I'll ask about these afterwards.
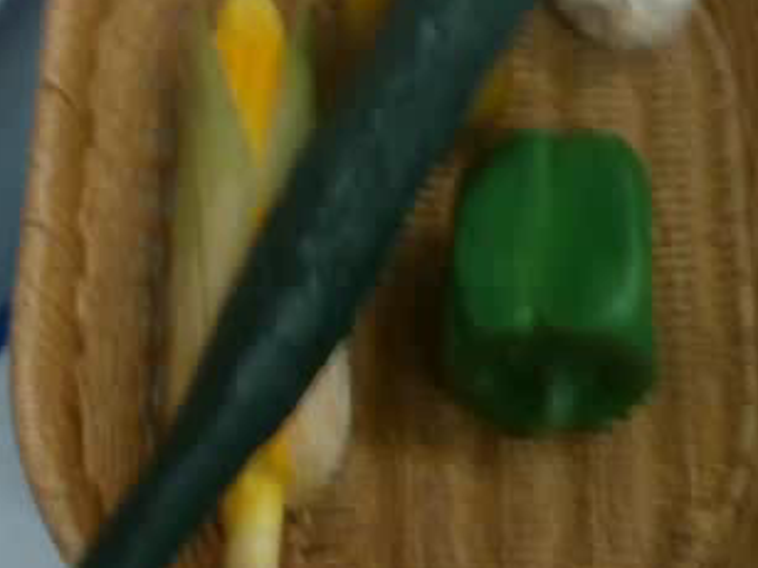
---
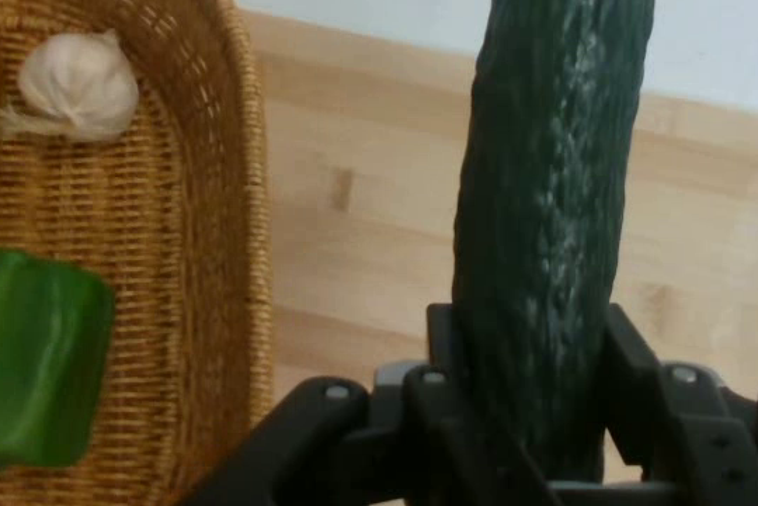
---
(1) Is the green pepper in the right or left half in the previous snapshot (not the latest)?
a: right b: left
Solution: a
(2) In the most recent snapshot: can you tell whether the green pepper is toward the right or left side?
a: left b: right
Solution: a
